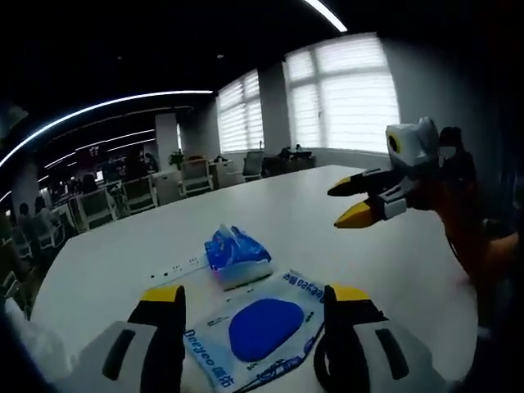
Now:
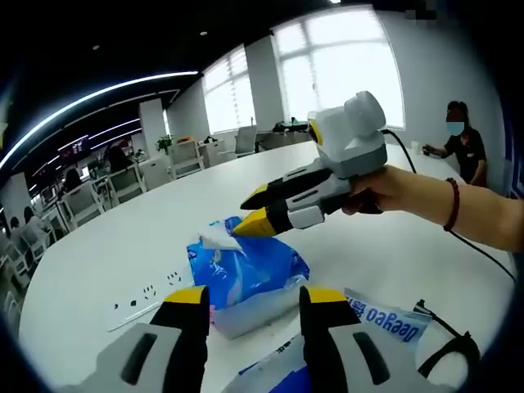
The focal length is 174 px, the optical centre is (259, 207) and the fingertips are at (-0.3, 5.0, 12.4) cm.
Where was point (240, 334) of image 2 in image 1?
[230, 288]
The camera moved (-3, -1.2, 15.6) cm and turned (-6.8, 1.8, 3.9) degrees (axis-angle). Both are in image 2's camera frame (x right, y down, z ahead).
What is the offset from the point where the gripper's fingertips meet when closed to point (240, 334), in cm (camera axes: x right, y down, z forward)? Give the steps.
Same point in image 1: (230, 288)
Lens distortion: too large to triangulate
Estimated depth: about 13.4 cm
Right of the camera: about -1.8 cm
Down from the camera: about 12.2 cm
From the fingertips = (right, down, depth) - fingertips = (-1.8, 12.2, 13.4) - (-0.3, 5.0, 12.4) = (-1.5, 7.2, 1.0) cm
Between the fingers? no
